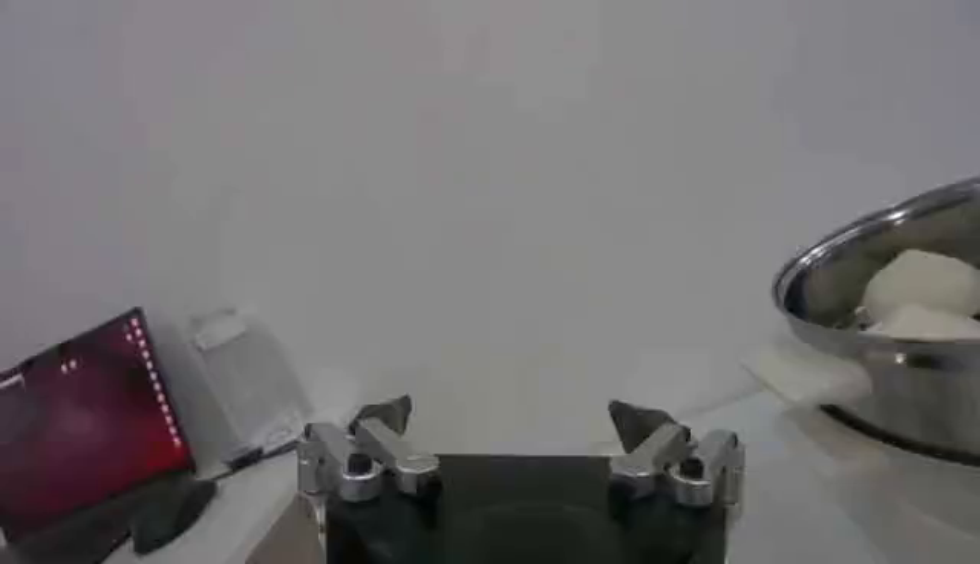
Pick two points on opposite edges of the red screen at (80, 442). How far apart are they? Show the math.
Actual size ~ 24.2 cm
Edge pixels: (44, 351), (104, 500)
Size in the image = sqrt((104 - 44)**2 + (500 - 351)**2) = 161 px
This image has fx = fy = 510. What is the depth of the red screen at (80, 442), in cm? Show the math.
Depth = focal length * actual size / size in the image = 510 * 24.2 / 161 = 76.7 cm
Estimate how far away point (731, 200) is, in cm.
61.7
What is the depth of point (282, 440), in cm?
67.6
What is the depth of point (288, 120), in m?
0.662
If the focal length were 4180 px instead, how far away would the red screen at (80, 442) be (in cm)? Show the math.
Depth = focal length * actual size / size in the image = 4180 * 24.2 / 161 = 628.3 cm
